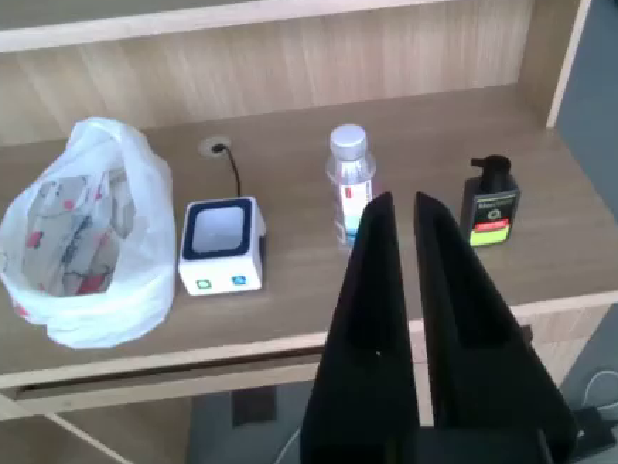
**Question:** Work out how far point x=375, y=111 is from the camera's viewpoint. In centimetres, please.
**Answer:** roughly 84.2cm

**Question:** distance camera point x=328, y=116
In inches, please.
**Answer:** roughly 33.4in

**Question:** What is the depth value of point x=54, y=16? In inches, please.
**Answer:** roughly 24.7in

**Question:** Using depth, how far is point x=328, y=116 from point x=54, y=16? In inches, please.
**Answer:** roughly 16.8in

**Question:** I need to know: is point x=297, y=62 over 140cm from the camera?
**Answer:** no

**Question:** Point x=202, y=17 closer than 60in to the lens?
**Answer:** yes

